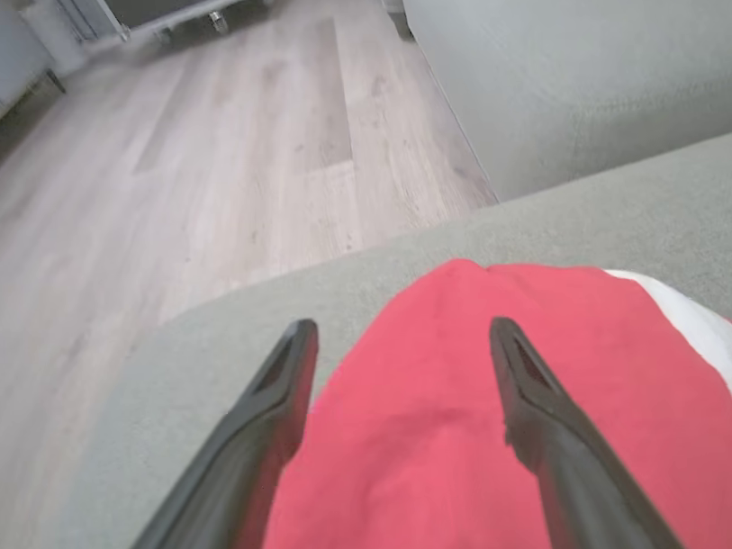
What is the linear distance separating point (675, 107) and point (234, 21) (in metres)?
2.471

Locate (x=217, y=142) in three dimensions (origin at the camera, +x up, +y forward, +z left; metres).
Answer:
(0.418, 1.455, 0.469)

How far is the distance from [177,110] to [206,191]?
0.682m

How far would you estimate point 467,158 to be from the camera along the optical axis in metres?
1.012

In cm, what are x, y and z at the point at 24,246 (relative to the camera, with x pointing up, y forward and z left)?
(8.4, 137.3, 102.0)

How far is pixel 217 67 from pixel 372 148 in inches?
45.59

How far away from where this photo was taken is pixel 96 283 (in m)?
1.124

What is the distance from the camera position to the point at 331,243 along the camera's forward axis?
95.3 centimetres

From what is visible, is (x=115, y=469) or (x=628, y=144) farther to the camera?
(x=628, y=144)

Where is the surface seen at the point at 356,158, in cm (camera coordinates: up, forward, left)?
(29.5, 114.7, 2.3)

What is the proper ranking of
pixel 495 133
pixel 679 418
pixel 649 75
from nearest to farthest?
1. pixel 679 418
2. pixel 649 75
3. pixel 495 133

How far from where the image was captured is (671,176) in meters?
0.292

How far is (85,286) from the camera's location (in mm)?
1128

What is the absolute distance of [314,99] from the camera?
1.462 meters

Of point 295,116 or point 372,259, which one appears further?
point 295,116

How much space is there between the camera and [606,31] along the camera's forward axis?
0.497 metres

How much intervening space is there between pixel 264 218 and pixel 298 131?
1.244ft

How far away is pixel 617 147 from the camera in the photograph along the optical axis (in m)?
0.452

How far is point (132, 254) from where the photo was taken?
116.4 centimetres

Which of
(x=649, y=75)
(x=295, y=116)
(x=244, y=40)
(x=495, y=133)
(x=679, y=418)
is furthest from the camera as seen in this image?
(x=244, y=40)

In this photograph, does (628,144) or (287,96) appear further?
(287,96)

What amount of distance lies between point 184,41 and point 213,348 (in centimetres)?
255.1

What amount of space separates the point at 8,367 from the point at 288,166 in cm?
80.4
